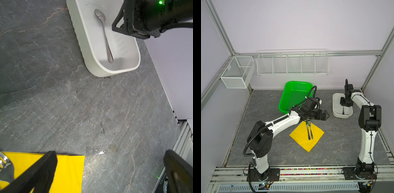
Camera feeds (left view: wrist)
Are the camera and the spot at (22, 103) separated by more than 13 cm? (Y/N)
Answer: Y.
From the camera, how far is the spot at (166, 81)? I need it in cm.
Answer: 48.7
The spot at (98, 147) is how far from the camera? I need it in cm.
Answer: 26.7
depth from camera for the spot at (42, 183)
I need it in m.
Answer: 0.086
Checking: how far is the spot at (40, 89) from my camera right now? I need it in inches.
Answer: 9.2
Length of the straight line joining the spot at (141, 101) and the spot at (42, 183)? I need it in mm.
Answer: 353
